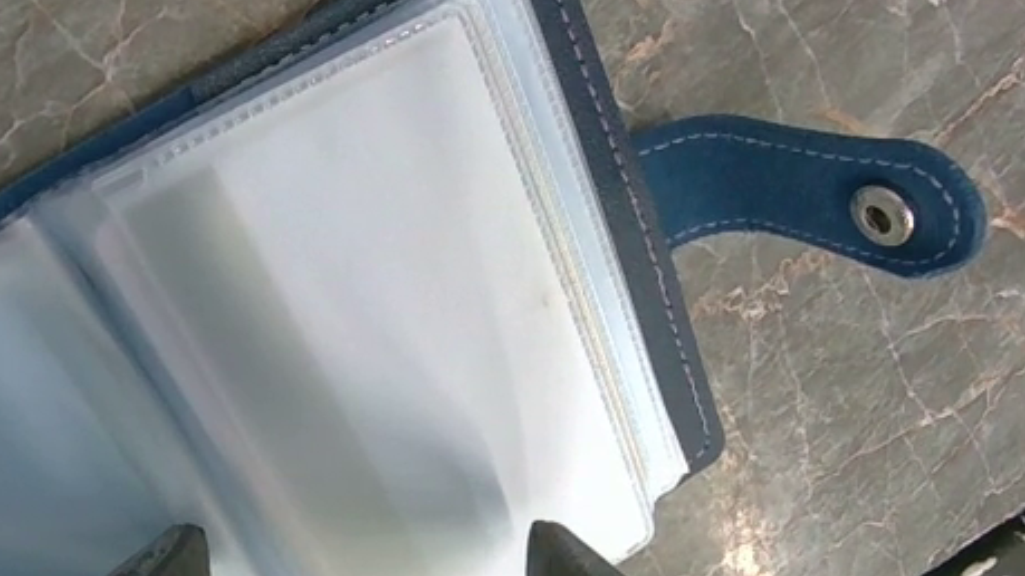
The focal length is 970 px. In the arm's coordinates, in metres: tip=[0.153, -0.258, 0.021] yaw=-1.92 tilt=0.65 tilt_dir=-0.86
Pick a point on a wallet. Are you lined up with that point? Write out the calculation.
Wallet: pixel (298, 329)
Going straight down, the gripper lands at: (360, 545)
Offset right in the image: about -0.009 m
Offset up in the image: about 0.035 m
Image right, in the arm's axes = (cos(yaw), sin(yaw)) = (cos(-1.92), sin(-1.92)) = (-0.342, -0.940)
Image up, in the arm's axes = (-sin(yaw), cos(yaw)) = (0.940, -0.342)
Move = offset right * image right + offset up * image up = -0.009 * (-0.342, -0.940) + 0.035 * (0.940, -0.342) = (0.036, -0.004) m
New position = tip + move = (0.153, -0.258) + (0.036, -0.004) = (0.189, -0.262) m
Length of the move = sqrt(0.036^2 + (-0.004)^2) = 0.036 m
Lined up (within 0.02 m)? 0.036 >= 0.02, so no
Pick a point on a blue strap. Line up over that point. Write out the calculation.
Blue strap: pixel (744, 173)
Going straight down, the gripper lands at: (360, 545)
Offset right in the image: about 0.066 m
Offset up in the image: about 0.055 m
Image right, in the arm's axes = (cos(yaw), sin(yaw)) = (cos(-1.92), sin(-1.92)) = (-0.342, -0.940)
Image up, in the arm's axes = (-sin(yaw), cos(yaw)) = (0.940, -0.342)
Move = offset right * image right + offset up * image up = 0.066 * (-0.342, -0.940) + 0.055 * (0.940, -0.342) = (0.029, -0.081) m
New position = tip + move = (0.153, -0.258) + (0.029, -0.081) = (0.182, -0.339) m
Length of the move = sqrt(0.029^2 + (-0.081)^2) = 0.086 m
Lined up before moving (within 0.02 m)? 0.086 >= 0.02, so no
